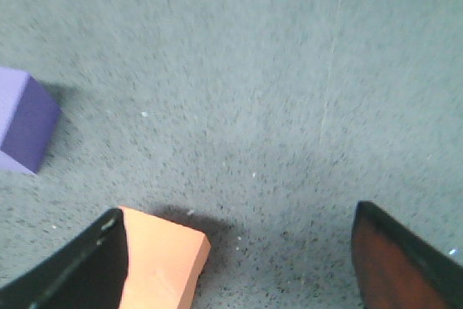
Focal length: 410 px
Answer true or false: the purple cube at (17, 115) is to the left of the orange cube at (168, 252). true
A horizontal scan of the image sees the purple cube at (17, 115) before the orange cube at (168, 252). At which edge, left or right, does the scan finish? right
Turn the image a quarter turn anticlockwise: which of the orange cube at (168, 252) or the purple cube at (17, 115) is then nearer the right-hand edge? the orange cube
